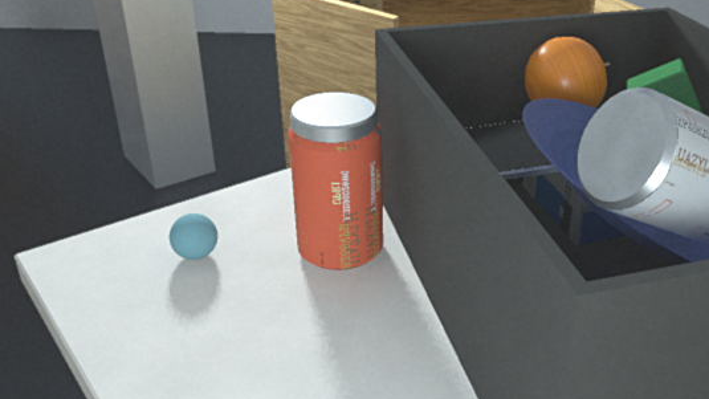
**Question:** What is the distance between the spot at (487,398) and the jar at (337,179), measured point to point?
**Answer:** 20.8 cm

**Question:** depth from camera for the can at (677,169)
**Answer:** 40.4 cm

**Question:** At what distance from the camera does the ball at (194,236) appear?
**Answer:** 66.1 cm

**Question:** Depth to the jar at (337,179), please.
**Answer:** 61.2 cm

